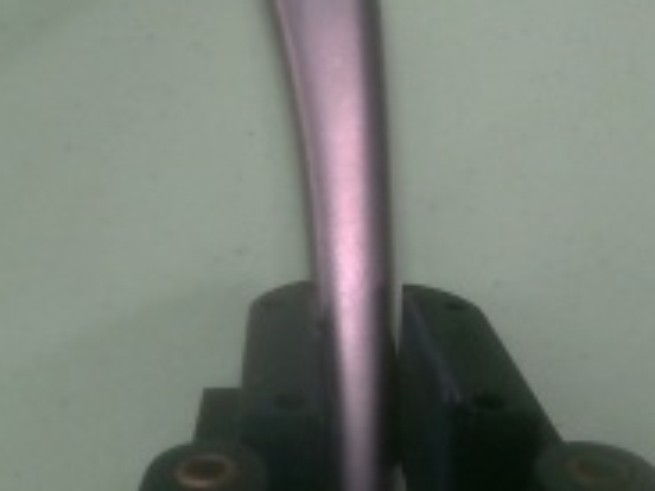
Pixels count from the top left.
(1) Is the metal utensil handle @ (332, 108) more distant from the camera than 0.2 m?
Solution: No.
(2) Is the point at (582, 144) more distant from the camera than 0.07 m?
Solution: Yes.
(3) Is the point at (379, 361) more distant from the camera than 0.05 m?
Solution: Yes.
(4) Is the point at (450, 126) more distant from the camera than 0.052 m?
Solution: Yes.
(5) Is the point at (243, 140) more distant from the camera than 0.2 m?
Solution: No.
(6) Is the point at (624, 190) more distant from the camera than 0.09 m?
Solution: Yes.
